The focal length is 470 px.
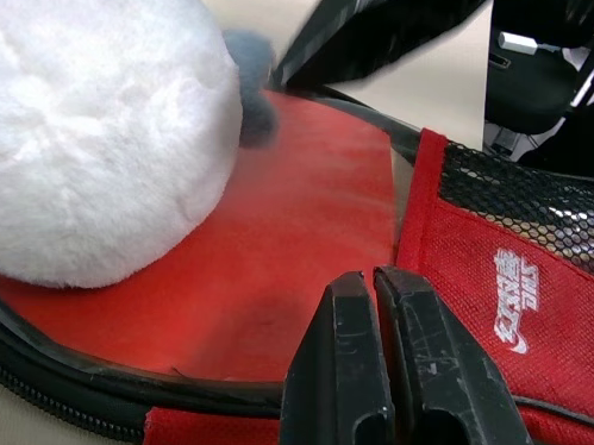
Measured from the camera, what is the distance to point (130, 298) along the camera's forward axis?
123mm

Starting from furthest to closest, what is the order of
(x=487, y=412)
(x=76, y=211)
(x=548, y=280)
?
(x=548, y=280), (x=76, y=211), (x=487, y=412)

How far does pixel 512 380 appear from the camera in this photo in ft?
0.405

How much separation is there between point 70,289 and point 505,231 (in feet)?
0.453

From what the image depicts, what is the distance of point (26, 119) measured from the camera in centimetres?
9.9

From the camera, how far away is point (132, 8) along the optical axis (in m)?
0.109

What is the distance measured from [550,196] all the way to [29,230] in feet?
0.574

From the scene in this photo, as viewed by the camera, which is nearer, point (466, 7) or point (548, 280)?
point (466, 7)

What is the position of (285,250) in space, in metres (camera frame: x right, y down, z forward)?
(-0.004, 0.009, 0.147)

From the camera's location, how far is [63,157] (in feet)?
0.334

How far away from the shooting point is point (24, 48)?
99 millimetres

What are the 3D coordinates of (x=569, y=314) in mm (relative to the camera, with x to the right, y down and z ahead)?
(88, 30, 143)

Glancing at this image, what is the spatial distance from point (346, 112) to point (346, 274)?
13.1cm

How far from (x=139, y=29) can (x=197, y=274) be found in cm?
6.4

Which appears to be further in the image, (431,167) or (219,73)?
(431,167)

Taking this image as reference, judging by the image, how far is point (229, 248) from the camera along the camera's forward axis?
0.142m

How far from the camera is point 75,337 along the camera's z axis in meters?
0.115

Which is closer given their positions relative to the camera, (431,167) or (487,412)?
(487,412)

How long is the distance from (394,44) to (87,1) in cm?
6.8

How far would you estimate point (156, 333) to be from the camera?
11.9 centimetres

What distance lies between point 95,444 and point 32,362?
24 mm

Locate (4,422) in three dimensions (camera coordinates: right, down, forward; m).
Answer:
(-0.068, 0.047, 0.110)

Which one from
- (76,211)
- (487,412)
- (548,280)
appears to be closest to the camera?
(487,412)
